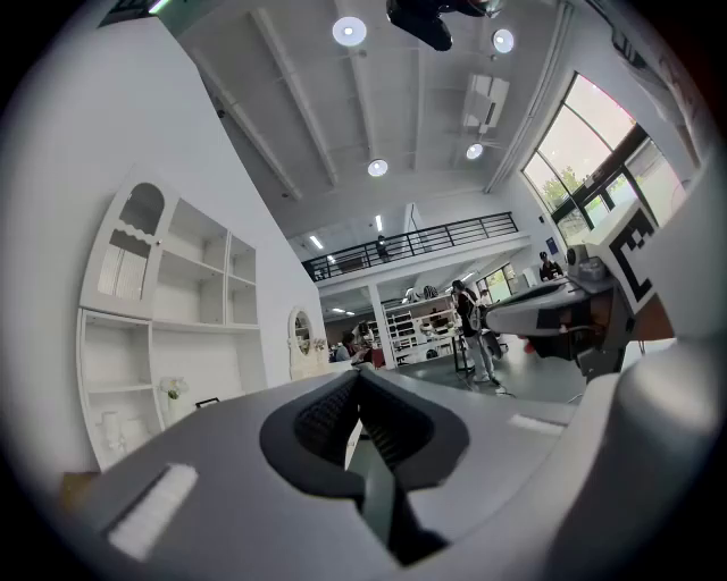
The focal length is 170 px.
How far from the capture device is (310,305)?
102.02 inches

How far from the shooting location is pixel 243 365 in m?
1.016

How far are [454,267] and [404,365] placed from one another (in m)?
3.352

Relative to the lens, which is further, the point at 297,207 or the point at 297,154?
the point at 297,207

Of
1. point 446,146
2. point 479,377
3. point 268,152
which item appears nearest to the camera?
point 479,377

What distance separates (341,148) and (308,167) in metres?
1.184

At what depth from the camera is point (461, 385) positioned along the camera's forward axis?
7.119ft

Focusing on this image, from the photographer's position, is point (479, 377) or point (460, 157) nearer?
point (479, 377)

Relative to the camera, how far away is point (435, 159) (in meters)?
4.704

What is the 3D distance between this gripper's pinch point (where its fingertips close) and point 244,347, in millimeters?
1291

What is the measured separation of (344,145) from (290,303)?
4996mm

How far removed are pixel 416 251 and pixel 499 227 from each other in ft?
10.219

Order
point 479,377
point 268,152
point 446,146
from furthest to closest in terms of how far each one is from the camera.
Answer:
point 446,146 > point 268,152 > point 479,377

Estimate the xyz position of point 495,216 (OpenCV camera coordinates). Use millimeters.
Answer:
(4690, -2414, 4599)

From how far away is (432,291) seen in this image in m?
4.584

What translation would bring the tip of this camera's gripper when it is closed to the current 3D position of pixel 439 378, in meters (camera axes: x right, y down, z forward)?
(1.516, 1.660, 2.675)

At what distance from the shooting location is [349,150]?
439.6 cm

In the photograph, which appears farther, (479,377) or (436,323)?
(436,323)

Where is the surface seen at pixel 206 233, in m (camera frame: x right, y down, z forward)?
(-0.985, -0.352, 0.866)

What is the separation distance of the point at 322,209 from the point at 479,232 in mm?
5349

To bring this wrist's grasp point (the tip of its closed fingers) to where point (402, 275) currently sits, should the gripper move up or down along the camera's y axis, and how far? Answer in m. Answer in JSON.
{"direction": "up", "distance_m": 0.390}

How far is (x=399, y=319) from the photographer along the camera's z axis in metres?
5.206

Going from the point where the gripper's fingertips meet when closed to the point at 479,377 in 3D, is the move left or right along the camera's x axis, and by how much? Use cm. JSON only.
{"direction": "right", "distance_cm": 179.4}

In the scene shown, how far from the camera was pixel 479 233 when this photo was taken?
4.671 m

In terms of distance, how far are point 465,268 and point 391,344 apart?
369.5cm

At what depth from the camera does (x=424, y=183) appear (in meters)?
5.153

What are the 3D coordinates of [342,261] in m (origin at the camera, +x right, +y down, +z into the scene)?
(-0.464, -0.792, 5.200)
